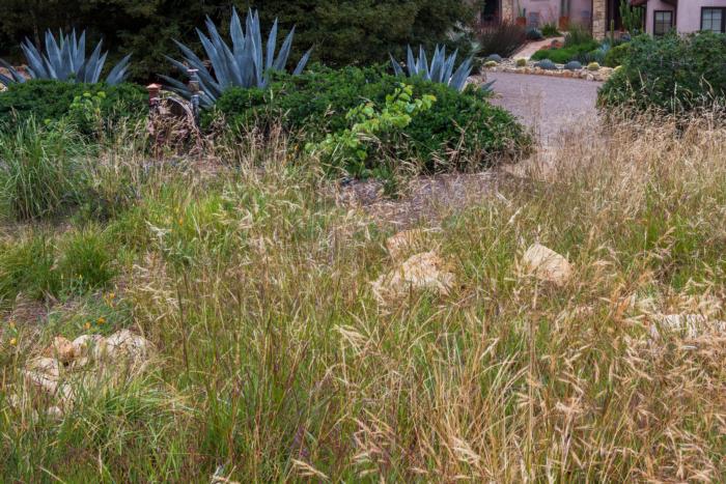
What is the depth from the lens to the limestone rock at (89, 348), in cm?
346.3
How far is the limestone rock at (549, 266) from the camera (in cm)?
418.8
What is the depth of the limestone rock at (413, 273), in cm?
388.9
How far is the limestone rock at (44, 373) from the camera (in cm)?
322.1
